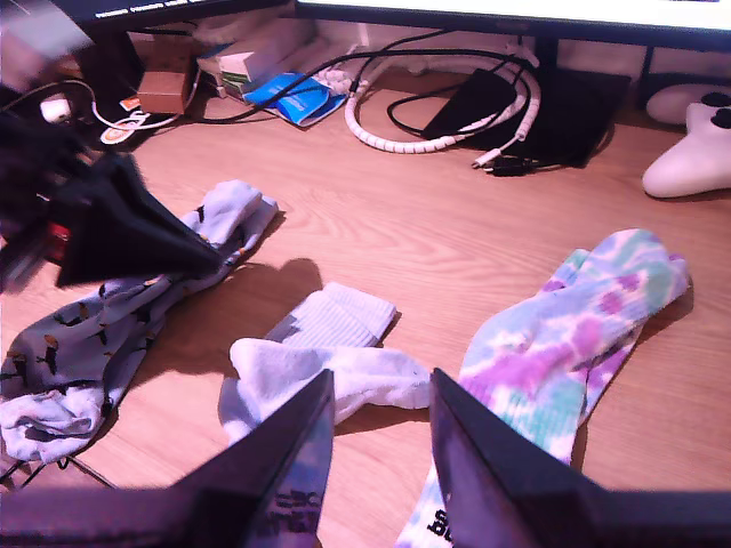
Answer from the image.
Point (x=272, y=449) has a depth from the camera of 90 millimeters.
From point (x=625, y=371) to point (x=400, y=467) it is 165 millimeters.
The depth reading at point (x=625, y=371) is 351 millimeters.
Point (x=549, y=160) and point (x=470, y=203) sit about 95 millimeters from each other.
